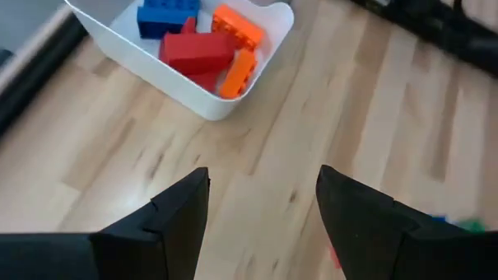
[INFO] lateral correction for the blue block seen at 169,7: 9.0 cm left.
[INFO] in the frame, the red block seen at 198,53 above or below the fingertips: Above.
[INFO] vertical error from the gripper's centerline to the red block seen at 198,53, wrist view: 4.0 cm up.
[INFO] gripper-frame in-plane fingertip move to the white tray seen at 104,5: 15.7 cm left and 8.9 cm up.
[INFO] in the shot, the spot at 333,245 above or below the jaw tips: Below.
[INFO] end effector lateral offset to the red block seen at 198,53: 4.8 cm left.
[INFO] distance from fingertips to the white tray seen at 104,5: 28.7 cm.
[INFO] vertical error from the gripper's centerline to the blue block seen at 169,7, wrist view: 8.9 cm up.
